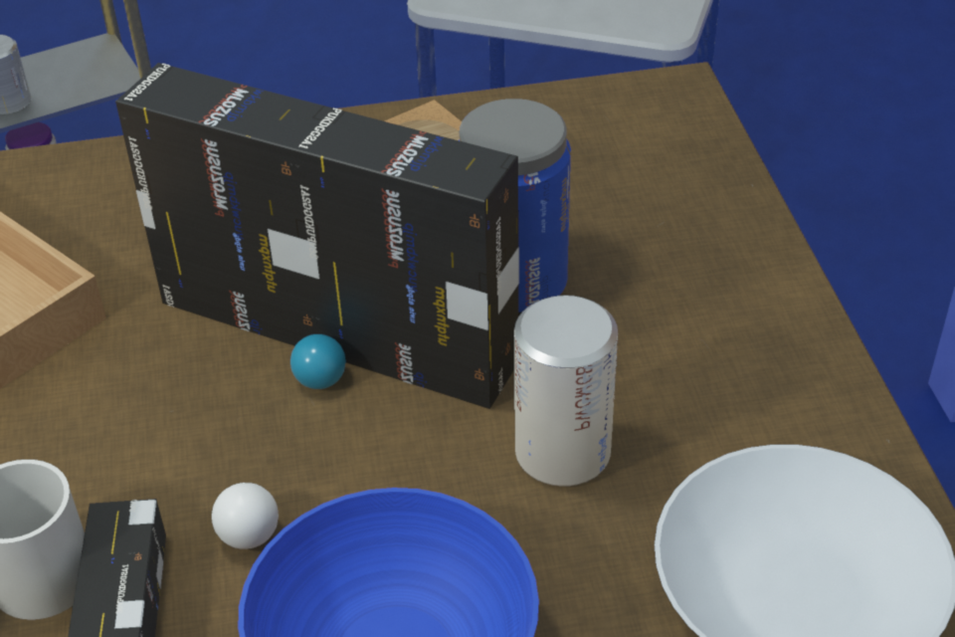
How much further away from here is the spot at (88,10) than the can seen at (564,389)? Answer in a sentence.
In this image, the spot at (88,10) is behind the can seen at (564,389) by roughly 2137mm.

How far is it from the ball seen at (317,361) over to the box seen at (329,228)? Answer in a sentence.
distance from the ball seen at (317,361) to the box seen at (329,228) is roughly 103mm

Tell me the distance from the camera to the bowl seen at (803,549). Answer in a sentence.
The camera sees the bowl seen at (803,549) at a depth of 934mm.

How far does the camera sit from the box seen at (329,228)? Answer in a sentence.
Measured from the camera, the box seen at (329,228) is 985mm away.

